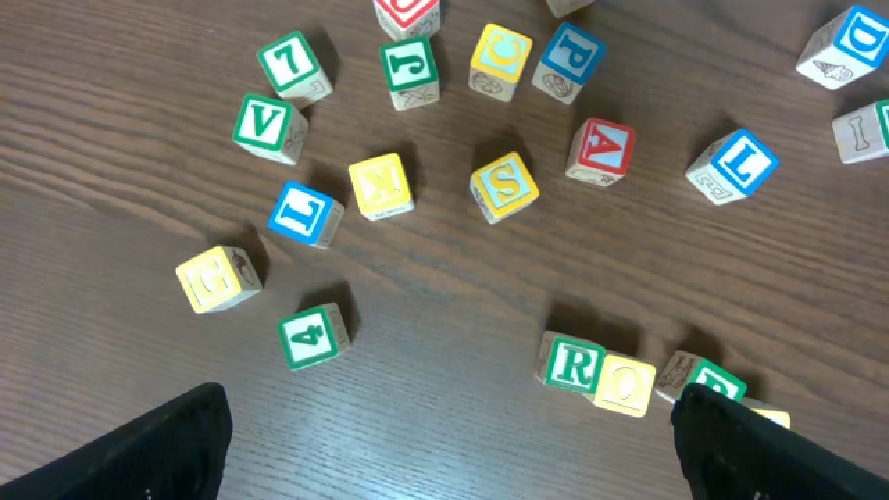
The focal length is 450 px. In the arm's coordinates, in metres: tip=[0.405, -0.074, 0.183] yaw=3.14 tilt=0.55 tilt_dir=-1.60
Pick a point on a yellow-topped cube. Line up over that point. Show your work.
Yellow-topped cube: at (502, 185)
Where the gripper would land: (441, 331)
Gap right in the image: about 0.033 m
Gap up in the image: about 0.086 m
Image right, in the arm's axes = (cos(yaw), sin(yaw)) = (cos(3.14), sin(3.14)) = (-1.000, 0.002)
Image up, in the arm's axes = (-sin(yaw), cos(yaw)) = (-0.002, -1.000)
Move = gap right * image right + gap up * image up = 0.033 * (-1.000, 0.002) + 0.086 * (-0.002, -1.000) = (-0.033, -0.086) m
Target = tip + move = (0.405, -0.074) + (-0.033, -0.086) = (0.372, -0.160) m
Distance to move = sqrt((-0.033)^2 + (-0.086)^2) = 0.092 m
Lined up to begin with (within 0.02 m)? 0.092 >= 0.02, so no
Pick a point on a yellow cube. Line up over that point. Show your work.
Yellow cube: at (378, 175)
Where the gripper would land: (441, 331)
Gap right in the image: about -0.037 m
Gap up in the image: about 0.091 m
Image right, in the arm's axes = (cos(yaw), sin(yaw)) = (cos(3.14), sin(3.14)) = (-1.000, 0.002)
Image up, in the arm's axes = (-sin(yaw), cos(yaw)) = (-0.002, -1.000)
Move = gap right * image right + gap up * image up = -0.037 * (-1.000, 0.002) + 0.091 * (-0.002, -1.000) = (0.037, -0.091) m
Target = tip + move = (0.405, -0.074) + (0.037, -0.091) = (0.442, -0.165) m
Distance to move = sqrt(0.037^2 + (-0.091)^2) = 0.098 m
Lined up to begin with (within 0.02 m)? 0.098 >= 0.02, so no
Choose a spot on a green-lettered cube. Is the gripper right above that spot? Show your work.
Green-lettered cube: at (313, 332)
Where the gripper would land: (441, 331)
Gap right in the image: about -0.073 m
Gap up in the image: about 0.002 m
Image right, in the arm's axes = (cos(yaw), sin(yaw)) = (cos(3.14), sin(3.14)) = (-1.000, 0.002)
Image up, in the arm's axes = (-sin(yaw), cos(yaw)) = (-0.002, -1.000)
Move = gap right * image right + gap up * image up = -0.073 * (-1.000, 0.002) + 0.002 * (-0.002, -1.000) = (0.073, -0.002) m
Target = tip + move = (0.405, -0.074) + (0.073, -0.002) = (0.478, -0.076) m
Distance to move = sqrt(0.073^2 + (-0.002)^2) = 0.073 m
Lined up (within 0.02 m)? 0.073 >= 0.02, so no
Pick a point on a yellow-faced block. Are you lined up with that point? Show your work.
Yellow-faced block: at (628, 374)
Where the gripper would land: (441, 331)
Gap right in the image: about 0.104 m
Gap up in the image: about -0.020 m
Image right, in the arm's axes = (cos(yaw), sin(yaw)) = (cos(3.14), sin(3.14)) = (-1.000, 0.002)
Image up, in the arm's axes = (-sin(yaw), cos(yaw)) = (-0.002, -1.000)
Move = gap right * image right + gap up * image up = 0.104 * (-1.000, 0.002) + (-0.020) * (-0.002, -1.000) = (-0.104, 0.020) m
Target = tip + move = (0.405, -0.074) + (-0.104, 0.020) = (0.301, -0.054) m
Distance to move = sqrt((-0.104)^2 + 0.020^2) = 0.106 m
Lined up (within 0.02 m)? 0.106 >= 0.02, so no
